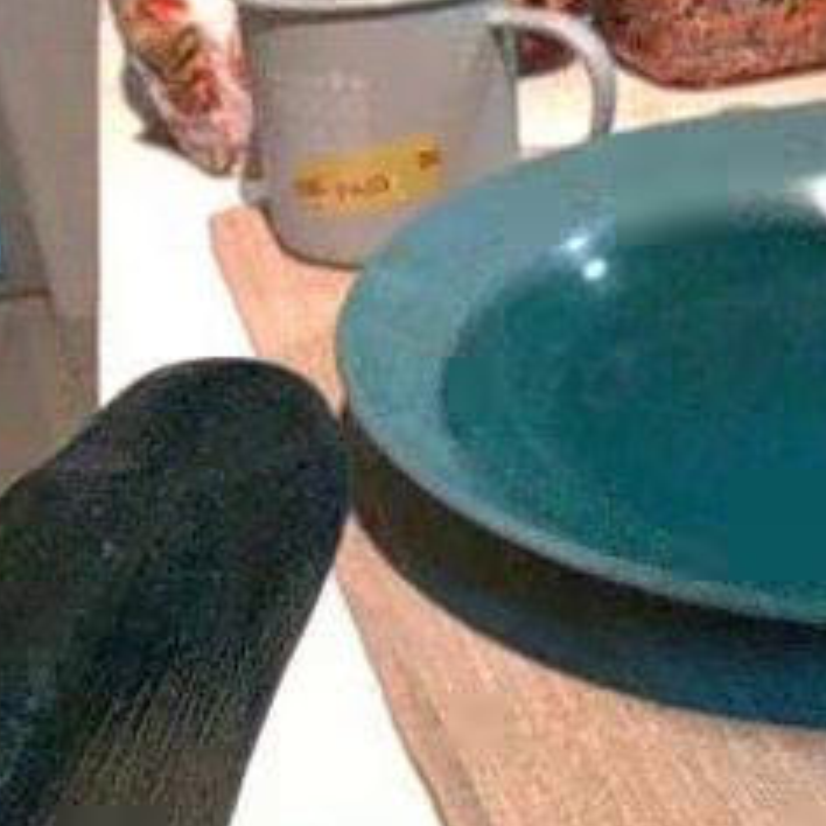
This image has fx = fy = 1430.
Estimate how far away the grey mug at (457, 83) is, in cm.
40.5
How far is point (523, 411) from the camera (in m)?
0.304
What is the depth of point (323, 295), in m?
0.395
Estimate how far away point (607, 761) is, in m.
0.224
